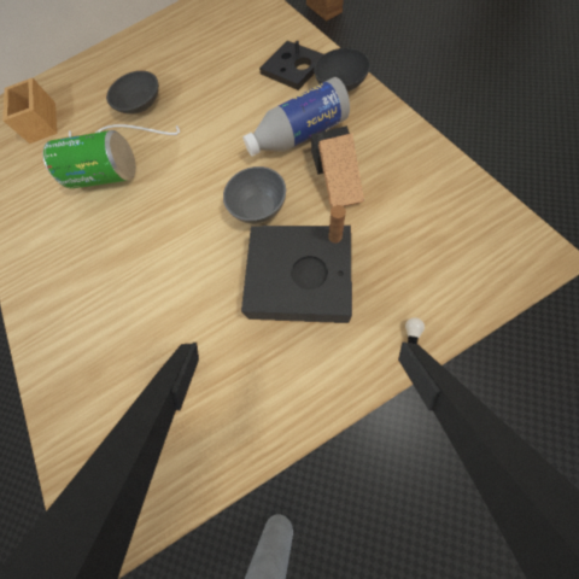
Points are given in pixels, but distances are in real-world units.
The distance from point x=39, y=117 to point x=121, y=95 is 5.8 in.
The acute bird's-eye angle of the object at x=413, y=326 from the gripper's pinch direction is 74 deg.
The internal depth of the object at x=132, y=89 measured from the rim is 0.9 in.
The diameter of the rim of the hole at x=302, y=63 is 1.2 in.
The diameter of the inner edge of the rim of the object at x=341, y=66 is 3.4 in.
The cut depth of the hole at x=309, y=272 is 0.3 in.
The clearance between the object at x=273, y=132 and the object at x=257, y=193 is 1.3 in.
